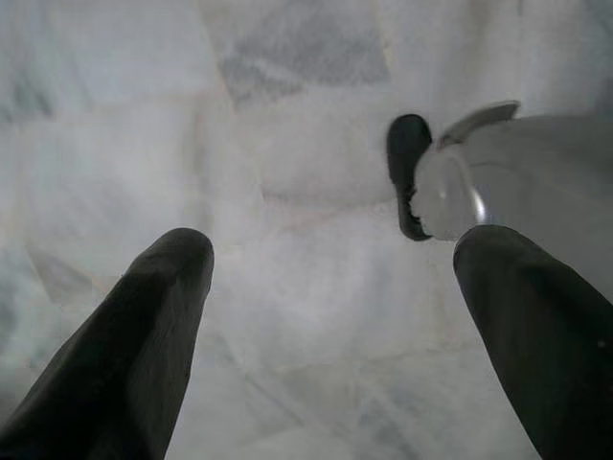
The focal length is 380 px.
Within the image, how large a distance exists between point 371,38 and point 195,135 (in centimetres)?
30.9

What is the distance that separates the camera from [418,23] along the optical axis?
0.555 metres

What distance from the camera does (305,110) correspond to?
599 mm

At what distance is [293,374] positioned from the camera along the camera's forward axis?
712 mm

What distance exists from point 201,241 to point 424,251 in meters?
0.576

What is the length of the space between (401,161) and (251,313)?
0.366 meters

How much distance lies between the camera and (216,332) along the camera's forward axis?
27.82 inches

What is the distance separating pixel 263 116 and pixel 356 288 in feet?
1.055

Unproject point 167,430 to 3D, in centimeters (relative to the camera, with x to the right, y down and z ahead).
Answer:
(-2.7, 3.8, 7.4)

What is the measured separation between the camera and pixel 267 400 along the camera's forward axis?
73.3 cm

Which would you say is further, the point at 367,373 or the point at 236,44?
the point at 367,373

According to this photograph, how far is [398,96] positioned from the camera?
580 mm

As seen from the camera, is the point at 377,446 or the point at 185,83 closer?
the point at 185,83

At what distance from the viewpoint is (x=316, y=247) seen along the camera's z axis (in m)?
0.648

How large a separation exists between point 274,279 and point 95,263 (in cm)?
33.2

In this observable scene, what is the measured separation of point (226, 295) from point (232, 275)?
0.040m

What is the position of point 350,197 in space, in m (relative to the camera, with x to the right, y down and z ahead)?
(0.070, -0.058, 0.623)

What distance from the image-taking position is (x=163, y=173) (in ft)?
2.117

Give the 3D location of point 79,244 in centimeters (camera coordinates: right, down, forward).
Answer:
(-41.1, 1.9, 69.6)

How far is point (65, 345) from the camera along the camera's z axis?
0.200 ft
